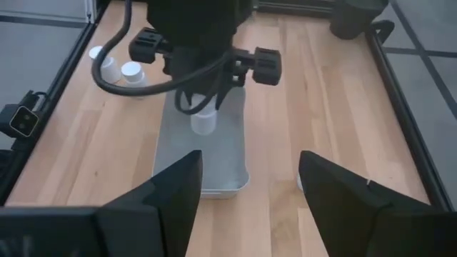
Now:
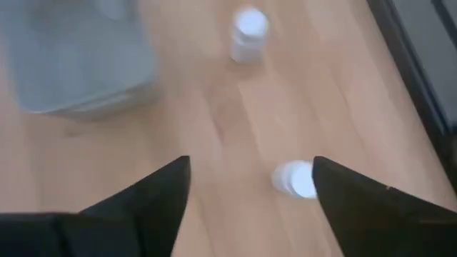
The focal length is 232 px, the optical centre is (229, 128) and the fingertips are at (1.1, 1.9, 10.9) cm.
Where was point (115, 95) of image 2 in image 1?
[213, 191]
